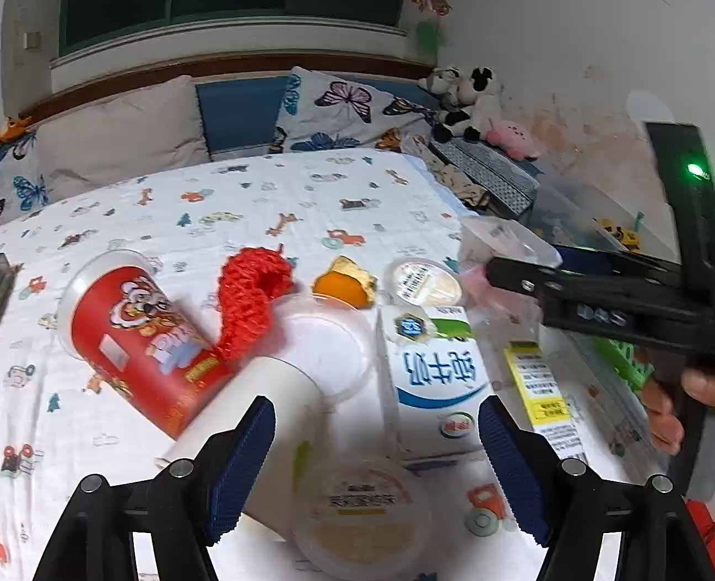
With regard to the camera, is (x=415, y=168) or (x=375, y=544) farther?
(x=415, y=168)

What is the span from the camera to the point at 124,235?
0.330 m

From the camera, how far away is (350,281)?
0.266 metres

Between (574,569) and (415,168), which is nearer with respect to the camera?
(574,569)

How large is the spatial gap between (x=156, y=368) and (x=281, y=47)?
190.9cm

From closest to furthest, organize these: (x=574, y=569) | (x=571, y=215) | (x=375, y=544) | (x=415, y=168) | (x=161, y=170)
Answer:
(x=574, y=569), (x=375, y=544), (x=415, y=168), (x=571, y=215), (x=161, y=170)

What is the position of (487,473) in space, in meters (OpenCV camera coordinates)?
(0.085, 0.120, 0.188)

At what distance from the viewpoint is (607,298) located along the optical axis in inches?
4.55

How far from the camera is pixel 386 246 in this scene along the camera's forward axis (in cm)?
36.1

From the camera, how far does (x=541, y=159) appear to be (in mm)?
1096

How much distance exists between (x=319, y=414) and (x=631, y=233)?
1014 mm

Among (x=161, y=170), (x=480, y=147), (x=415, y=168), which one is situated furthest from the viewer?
(x=480, y=147)

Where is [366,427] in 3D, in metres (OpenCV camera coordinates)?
(0.005, 0.089, 0.208)

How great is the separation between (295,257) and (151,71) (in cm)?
137.0

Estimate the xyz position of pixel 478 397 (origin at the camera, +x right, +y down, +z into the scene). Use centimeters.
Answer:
(7.2, 6.4, 18.6)

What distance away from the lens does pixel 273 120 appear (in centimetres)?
108.5

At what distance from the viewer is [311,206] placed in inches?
16.04

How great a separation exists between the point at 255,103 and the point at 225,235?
3.108 ft

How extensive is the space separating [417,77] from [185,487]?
1834mm

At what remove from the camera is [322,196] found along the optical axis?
1.409 ft

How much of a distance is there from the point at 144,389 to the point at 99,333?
4.5 centimetres

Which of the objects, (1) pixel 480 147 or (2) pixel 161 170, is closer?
(2) pixel 161 170

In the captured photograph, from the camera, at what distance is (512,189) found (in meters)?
1.014
